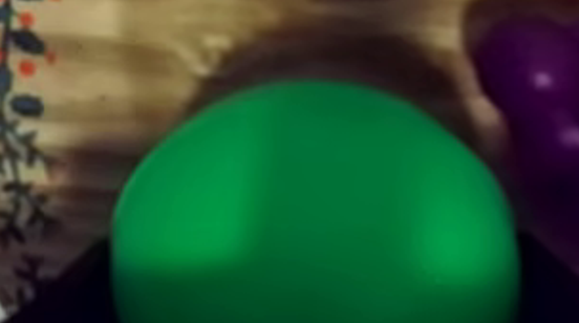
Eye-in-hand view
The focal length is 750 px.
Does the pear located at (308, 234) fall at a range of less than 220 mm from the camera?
Yep.
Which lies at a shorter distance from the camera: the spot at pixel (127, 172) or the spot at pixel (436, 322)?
The spot at pixel (436, 322).
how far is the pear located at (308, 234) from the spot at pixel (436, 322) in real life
21 mm.
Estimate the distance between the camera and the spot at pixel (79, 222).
154 mm.
